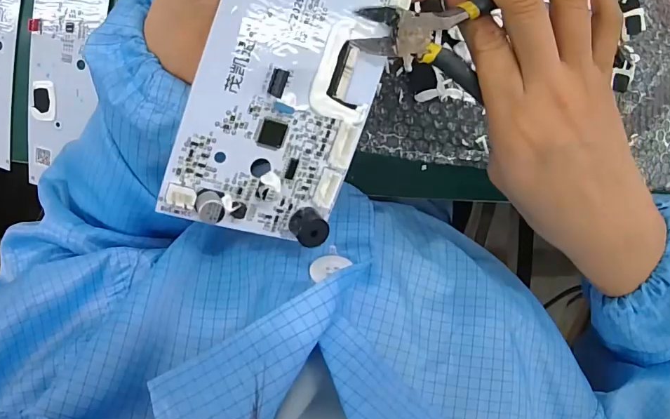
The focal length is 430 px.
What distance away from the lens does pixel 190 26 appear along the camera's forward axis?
142 millimetres

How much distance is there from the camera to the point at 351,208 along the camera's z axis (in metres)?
0.229

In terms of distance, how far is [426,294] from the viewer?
20.8 cm

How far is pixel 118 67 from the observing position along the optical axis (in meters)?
0.157

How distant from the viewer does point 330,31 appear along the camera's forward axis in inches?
6.20

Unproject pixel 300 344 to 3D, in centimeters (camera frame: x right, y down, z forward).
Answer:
(-1.1, 5.0, 15.3)

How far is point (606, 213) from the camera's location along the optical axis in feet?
0.578

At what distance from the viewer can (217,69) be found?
14.6cm

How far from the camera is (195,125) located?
0.151 metres

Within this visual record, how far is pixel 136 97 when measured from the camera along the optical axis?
159 mm
